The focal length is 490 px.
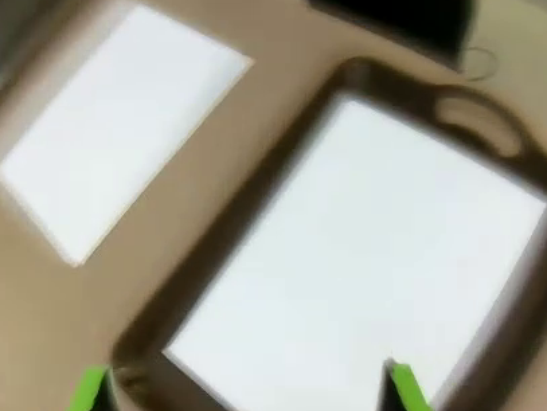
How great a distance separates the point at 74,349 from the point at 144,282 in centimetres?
10.5

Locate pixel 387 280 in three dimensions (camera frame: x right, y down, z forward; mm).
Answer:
(94, 61, 390)

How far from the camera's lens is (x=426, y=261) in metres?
0.386

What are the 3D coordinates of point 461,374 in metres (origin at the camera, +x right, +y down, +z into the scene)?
(0.149, 0.130, 0.345)

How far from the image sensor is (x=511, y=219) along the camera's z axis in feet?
1.246

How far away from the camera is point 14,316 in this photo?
48.4cm

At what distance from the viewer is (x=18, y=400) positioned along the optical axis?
445 mm

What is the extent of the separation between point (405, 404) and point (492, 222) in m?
0.314

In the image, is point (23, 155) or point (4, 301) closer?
point (4, 301)

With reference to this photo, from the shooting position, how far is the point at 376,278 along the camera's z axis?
1.288ft

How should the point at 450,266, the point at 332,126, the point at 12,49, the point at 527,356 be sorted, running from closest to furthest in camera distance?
the point at 527,356, the point at 450,266, the point at 332,126, the point at 12,49

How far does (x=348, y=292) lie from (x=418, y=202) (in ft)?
0.323

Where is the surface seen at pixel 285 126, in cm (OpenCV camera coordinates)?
(1.1, -7.2, 44.4)

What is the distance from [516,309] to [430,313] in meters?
0.072

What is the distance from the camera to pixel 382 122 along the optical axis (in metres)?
0.444

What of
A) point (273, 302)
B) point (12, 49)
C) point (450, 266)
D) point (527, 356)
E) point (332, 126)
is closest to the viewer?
point (527, 356)

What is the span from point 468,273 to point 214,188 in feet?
0.816

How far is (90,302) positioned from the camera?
463mm

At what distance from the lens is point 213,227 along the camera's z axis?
0.427 m

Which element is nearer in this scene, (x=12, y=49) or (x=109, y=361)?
(x=109, y=361)

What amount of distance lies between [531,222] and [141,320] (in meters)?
0.350

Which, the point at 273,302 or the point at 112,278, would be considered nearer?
the point at 273,302

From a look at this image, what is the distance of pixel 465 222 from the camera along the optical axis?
1.278 ft
